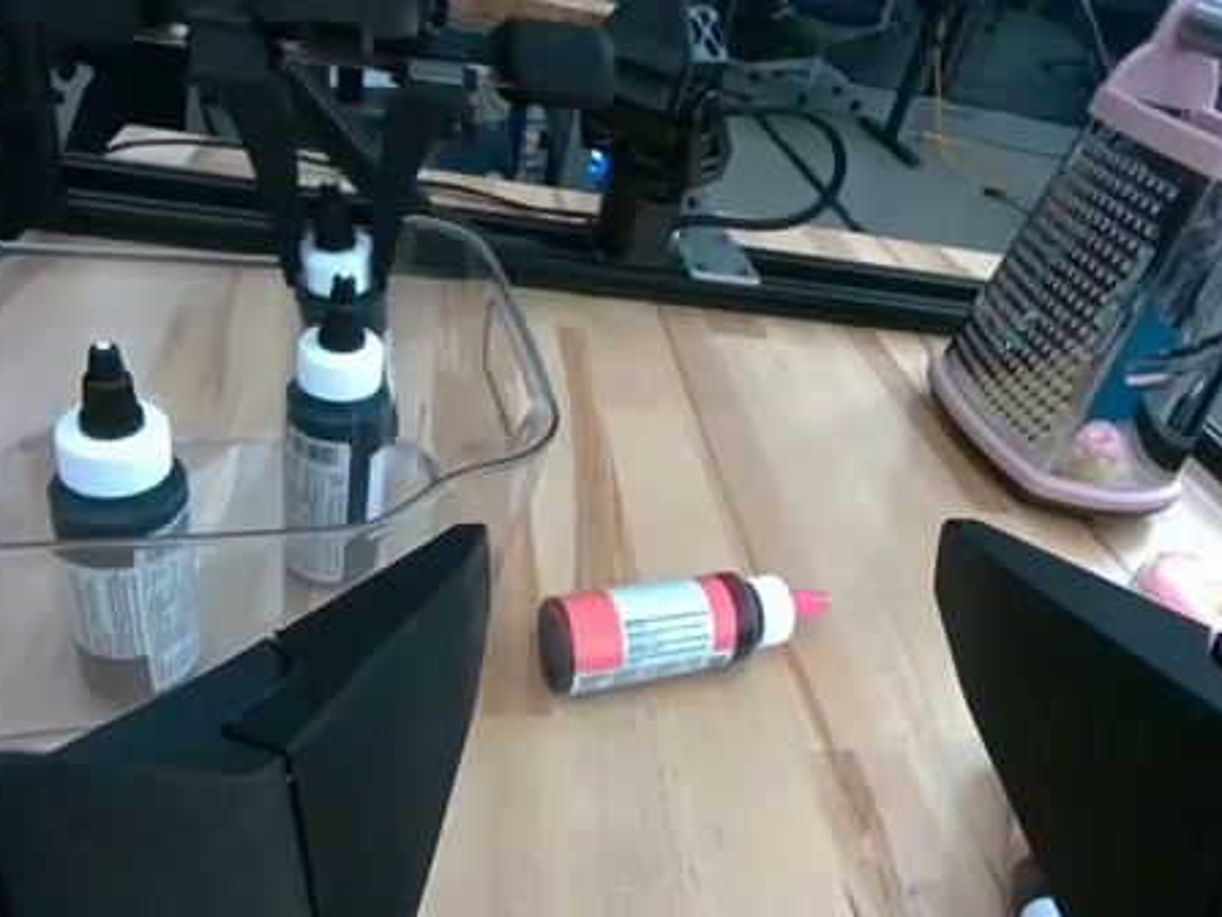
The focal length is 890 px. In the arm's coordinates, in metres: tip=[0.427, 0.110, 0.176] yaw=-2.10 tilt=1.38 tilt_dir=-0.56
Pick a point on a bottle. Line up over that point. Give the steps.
Bottle: at (647, 631)
Spot straight below the gripper: below the image
Offset right in the image: about 0.011 m
Offset up in the image: about 0.142 m
Image right, in the arm's axes = (cos(yaw), sin(yaw)) = (cos(-2.10), sin(-2.10)) = (-0.505, -0.863)
Image up, in the arm's axes = (-sin(yaw), cos(yaw)) = (0.863, -0.505)
Move = offset right * image right + offset up * image up = 0.011 * (-0.505, -0.863) + 0.142 * (0.863, -0.505) = (0.117, -0.081) m
Goal = tip + move = (0.427, 0.110) + (0.117, -0.081) = (0.544, 0.029) m
Distance to move = sqrt(0.117^2 + (-0.081)^2) = 0.142 m
Lined up to begin with (within 0.02 m)? 0.142 >= 0.02, so no
